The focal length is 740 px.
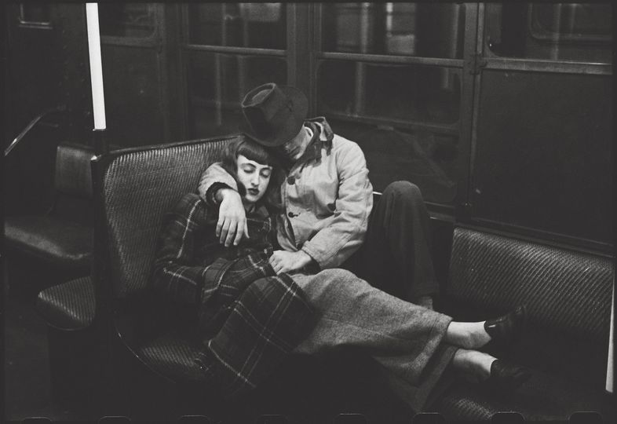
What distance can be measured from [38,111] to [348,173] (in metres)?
3.12

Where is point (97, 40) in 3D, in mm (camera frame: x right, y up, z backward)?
(-675, 549, -2371)

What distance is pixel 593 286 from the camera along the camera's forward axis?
2529mm

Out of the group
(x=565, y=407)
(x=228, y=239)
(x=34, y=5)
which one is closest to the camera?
(x=565, y=407)

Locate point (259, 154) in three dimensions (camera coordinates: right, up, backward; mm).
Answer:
(-189, 223, -2859)

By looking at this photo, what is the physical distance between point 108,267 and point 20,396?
100 centimetres

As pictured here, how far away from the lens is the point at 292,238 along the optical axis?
9.69 ft

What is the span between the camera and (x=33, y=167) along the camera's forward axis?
17.0 feet

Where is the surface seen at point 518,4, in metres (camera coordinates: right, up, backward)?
(0.79, 0.78, -2.79)

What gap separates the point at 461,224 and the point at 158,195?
4.07ft

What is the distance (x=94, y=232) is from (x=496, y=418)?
4.82ft

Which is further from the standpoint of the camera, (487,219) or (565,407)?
(487,219)

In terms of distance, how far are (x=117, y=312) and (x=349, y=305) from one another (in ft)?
2.83

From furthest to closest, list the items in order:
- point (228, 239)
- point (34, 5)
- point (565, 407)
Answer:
point (34, 5) > point (228, 239) > point (565, 407)

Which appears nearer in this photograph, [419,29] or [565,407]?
[565,407]

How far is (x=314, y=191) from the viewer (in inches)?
115

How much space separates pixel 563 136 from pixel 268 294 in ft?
4.15

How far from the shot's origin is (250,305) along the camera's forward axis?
2.49 metres

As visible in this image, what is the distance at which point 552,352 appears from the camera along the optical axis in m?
2.76

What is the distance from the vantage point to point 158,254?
2.76 m

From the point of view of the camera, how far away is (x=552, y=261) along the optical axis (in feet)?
8.66

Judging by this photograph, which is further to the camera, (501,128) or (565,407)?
(501,128)

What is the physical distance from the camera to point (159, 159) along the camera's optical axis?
9.29ft
